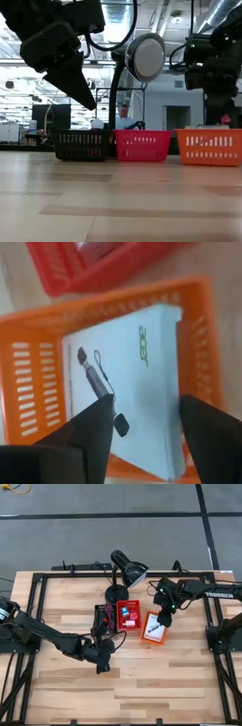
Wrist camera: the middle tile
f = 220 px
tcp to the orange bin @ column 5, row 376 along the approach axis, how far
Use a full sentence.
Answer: The forward offset of the orange bin @ column 5, row 376 from the gripper's fingertips along the tool axis is 1.7 inches.
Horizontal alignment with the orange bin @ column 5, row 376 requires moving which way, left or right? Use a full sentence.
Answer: Relative to the end effector, the orange bin @ column 5, row 376 falls on the left.
